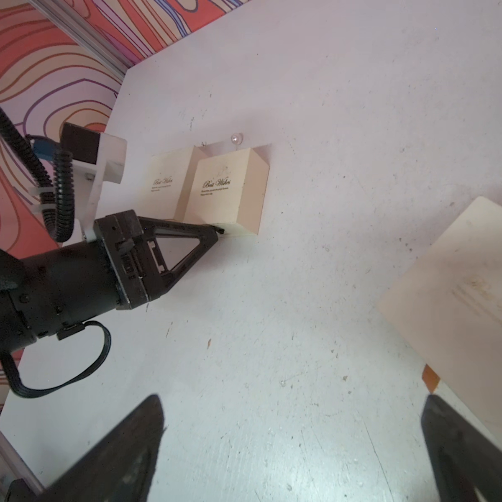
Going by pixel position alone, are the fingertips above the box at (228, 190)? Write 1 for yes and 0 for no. 0
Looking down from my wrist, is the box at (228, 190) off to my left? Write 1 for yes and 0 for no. 1
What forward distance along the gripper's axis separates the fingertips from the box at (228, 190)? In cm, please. approx. 22.6 centimetres
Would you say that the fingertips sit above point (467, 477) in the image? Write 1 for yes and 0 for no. 1
